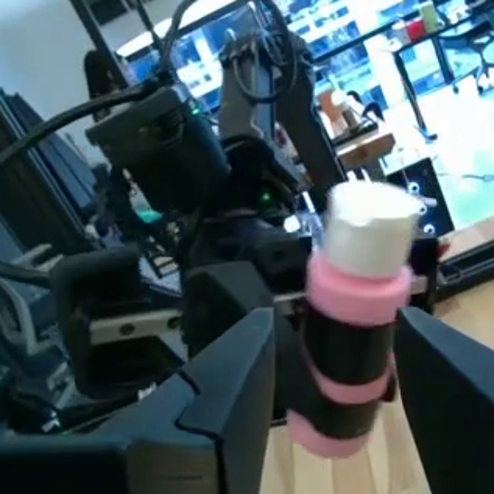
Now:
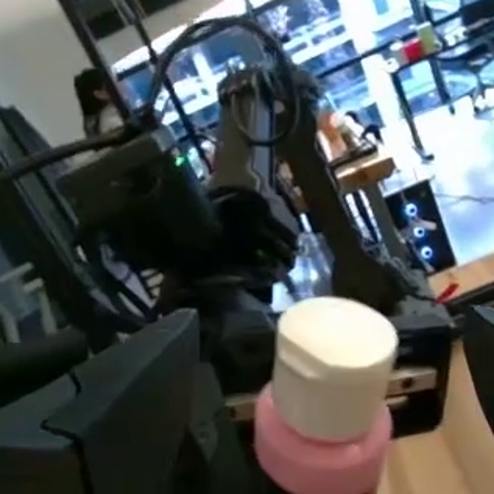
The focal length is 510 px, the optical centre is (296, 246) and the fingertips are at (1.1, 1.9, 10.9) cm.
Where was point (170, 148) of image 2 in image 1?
[187, 100]
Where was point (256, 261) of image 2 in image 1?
[263, 204]
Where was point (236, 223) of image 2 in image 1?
[244, 169]
